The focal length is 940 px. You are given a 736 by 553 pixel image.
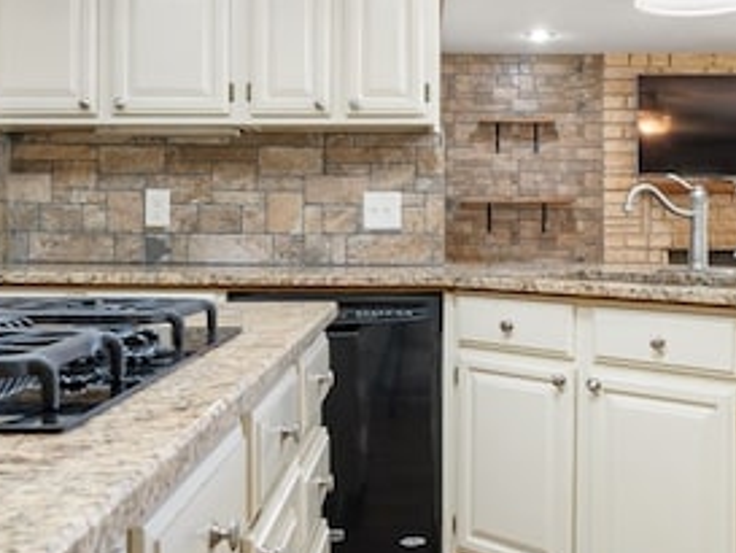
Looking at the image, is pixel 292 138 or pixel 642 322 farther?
pixel 292 138

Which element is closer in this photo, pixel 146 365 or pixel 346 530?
pixel 146 365

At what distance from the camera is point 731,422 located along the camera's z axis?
2.03m

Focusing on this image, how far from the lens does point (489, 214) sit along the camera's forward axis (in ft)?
24.8

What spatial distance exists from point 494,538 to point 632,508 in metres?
0.46

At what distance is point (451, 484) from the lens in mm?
2655

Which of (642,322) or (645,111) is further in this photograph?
(645,111)

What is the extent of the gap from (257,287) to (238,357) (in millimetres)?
1457

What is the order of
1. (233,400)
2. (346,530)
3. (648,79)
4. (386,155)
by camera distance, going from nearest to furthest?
1. (233,400)
2. (346,530)
3. (386,155)
4. (648,79)

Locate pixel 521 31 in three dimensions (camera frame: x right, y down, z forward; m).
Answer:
(1.08, -1.72, 6.45)

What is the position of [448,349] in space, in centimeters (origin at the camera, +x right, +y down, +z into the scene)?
(23, 20, 262)

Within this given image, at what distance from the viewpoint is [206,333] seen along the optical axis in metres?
1.37

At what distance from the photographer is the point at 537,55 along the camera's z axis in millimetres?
7336

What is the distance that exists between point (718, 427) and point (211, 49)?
1.81 m

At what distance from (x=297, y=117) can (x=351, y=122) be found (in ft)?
0.54

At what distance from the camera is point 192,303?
1.34 metres

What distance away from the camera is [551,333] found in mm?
2377

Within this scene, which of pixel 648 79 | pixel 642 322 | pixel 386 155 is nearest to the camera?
pixel 642 322

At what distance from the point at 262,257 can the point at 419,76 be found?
2.63 feet

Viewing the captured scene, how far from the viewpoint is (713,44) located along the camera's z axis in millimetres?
6776

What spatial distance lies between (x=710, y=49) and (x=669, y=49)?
0.30 m

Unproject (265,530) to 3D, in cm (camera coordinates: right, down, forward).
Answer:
(-12, 31, 118)

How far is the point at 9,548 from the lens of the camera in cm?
50
